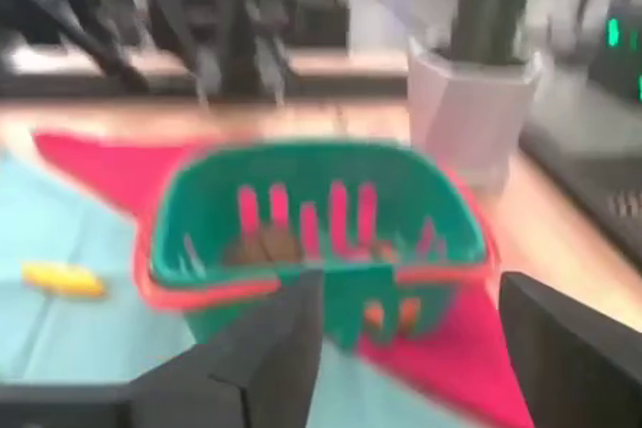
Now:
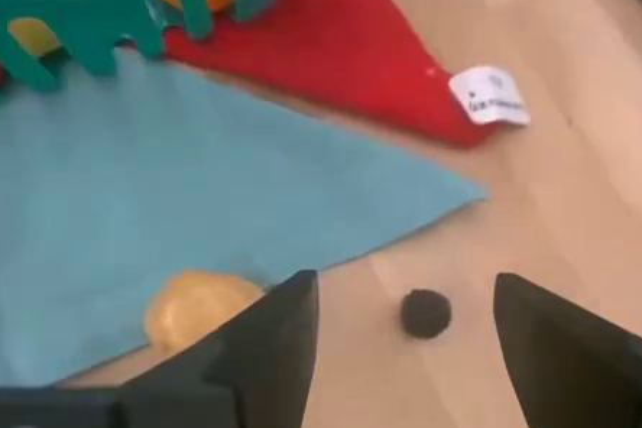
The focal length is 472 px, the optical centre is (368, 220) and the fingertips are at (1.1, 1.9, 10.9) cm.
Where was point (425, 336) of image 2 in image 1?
out of view
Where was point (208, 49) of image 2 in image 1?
[389, 355]
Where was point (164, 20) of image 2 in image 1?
[363, 330]
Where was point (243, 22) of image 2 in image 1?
[413, 339]
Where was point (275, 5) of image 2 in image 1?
[436, 330]
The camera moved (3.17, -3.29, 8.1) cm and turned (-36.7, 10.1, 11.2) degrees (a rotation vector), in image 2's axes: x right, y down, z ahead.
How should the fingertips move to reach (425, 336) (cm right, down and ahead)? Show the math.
Same point in image 1: out of view, so can't triangulate
Depth ≈ 21.4 cm
Right of the camera = (x - centre x) · depth / focal length = (425 - 368) · 21.4 / 472 = 2.6 cm
Down from the camera = (y - centre y) · depth / focal length = (336 - 220) · 21.4 / 472 = 5.3 cm
Offset = (right, down, depth) - fingertips = (2.6, 5.3, 21.4) - (1.1, 1.9, 10.9) = (1.5, 3.4, 10.5) cm
Would the fingertips close on that exact spot? no
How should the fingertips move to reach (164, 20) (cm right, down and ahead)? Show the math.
Same point in image 1: (363, 330)
Lens distortion: small
Without the rotation = (363, 330) rotated by (36.7, -10.1, -11.2) degrees = (265, 22)
Disparity in x = 265 - 164 = 101 px
Pixels from centre = 265 - 368 = -103 px
Depth = (focal length · move right - pixels from centre · move ahead) / disparity = (472 · 3.17 - (-103) · 8.1) / 101 = (1496.24 - (-834.3)) / 101 = 2330.54 / 101 = 23.1 cm
Right of the camera ≈ -10.1 cm
Down from the camera ≈ -9.9 cm
Offset = (right, down, depth) - fingertips = (-10.1, -9.9, 23.1) - (1.1, 1.9, 10.9) = (-11.2, -11.8, 12.2) cm
Would the fingertips close on that exact spot? no
